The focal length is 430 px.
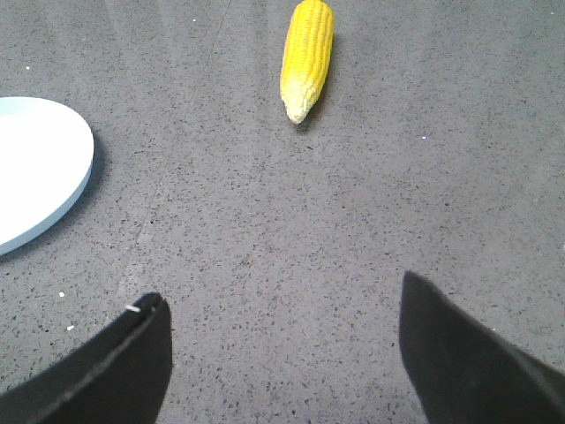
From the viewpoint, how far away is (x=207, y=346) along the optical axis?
27.5 cm

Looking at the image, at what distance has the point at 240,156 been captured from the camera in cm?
38.6

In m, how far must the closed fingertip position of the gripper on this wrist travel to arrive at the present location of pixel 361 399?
0.167

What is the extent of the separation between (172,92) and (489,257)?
1.082 ft

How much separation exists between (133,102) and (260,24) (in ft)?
0.650

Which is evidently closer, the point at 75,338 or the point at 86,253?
the point at 75,338

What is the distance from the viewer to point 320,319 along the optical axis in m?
0.286

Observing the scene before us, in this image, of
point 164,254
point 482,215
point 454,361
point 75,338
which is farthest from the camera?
point 482,215

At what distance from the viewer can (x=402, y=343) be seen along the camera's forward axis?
11.8 cm

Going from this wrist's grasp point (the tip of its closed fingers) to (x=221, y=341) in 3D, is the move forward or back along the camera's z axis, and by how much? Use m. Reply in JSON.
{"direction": "forward", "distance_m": 0.161}

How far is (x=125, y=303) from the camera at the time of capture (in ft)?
0.964

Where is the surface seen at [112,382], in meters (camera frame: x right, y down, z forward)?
(-0.031, 0.034, 0.081)

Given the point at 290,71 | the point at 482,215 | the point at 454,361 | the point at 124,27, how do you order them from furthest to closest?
the point at 124,27
the point at 290,71
the point at 482,215
the point at 454,361

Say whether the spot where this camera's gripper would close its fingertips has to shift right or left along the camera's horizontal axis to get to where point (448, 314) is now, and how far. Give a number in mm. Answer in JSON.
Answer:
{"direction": "right", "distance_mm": 33}

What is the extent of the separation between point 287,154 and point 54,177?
19.7 cm

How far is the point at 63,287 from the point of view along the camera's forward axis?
301 millimetres

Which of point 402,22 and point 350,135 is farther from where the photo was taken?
point 402,22

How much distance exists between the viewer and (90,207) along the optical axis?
1.139 feet

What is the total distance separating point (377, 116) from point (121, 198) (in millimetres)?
247

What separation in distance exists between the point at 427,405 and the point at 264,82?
400mm

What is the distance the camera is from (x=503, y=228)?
0.334 metres

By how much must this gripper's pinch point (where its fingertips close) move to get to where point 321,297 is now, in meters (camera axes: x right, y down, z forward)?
(0.026, 0.033, 0.180)

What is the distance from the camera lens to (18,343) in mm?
277

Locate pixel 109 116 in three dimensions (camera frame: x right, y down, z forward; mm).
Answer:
(-165, -82, 422)

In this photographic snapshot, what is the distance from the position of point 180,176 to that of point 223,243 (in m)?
0.081

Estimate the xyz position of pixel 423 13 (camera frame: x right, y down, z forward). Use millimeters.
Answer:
(182, -238, 555)

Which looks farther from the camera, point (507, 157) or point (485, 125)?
point (485, 125)
